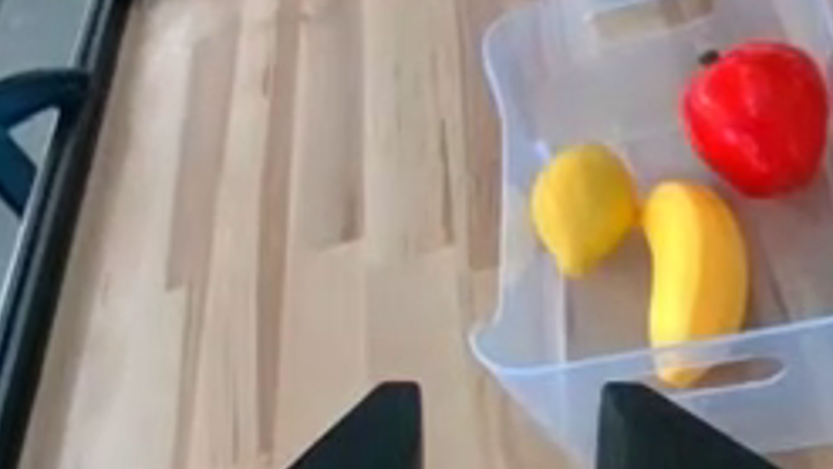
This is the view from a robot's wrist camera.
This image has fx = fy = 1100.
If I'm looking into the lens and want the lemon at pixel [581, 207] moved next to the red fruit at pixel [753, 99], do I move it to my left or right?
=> left
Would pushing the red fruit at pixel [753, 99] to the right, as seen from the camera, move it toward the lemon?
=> no
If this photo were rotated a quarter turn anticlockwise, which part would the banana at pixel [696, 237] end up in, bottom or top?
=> top
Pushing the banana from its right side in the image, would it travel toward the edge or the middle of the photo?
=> the middle
